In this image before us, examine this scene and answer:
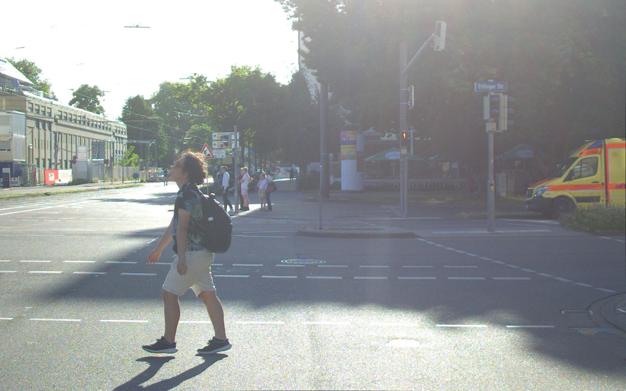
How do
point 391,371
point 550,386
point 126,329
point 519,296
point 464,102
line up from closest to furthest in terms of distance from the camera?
point 550,386 < point 391,371 < point 126,329 < point 519,296 < point 464,102

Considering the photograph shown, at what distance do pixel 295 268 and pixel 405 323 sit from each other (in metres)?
6.29

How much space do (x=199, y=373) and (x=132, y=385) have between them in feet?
2.00

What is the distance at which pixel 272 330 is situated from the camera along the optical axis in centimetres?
1110

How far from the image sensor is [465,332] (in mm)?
11301

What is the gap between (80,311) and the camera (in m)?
12.4

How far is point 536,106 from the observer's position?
141 ft

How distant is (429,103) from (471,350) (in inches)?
1475

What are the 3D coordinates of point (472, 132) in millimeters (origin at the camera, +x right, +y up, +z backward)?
(7129, 2614, -49371)

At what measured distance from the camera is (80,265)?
58.9 ft

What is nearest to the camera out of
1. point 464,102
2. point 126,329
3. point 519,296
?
point 126,329

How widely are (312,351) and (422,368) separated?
44.1 inches

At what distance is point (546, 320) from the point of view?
1233 cm

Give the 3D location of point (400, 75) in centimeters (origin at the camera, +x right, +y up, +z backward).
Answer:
(370, 478, -4605)

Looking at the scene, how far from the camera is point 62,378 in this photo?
8522 mm

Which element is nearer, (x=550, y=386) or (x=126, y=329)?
(x=550, y=386)

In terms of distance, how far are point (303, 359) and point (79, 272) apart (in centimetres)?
815

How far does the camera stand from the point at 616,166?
3746cm

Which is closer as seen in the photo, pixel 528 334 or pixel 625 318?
pixel 528 334

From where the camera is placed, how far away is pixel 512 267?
18.4m

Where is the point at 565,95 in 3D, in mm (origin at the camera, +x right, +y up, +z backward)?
(10476, 3928, -45991)

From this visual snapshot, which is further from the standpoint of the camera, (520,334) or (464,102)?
(464,102)

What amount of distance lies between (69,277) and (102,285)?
4.03ft
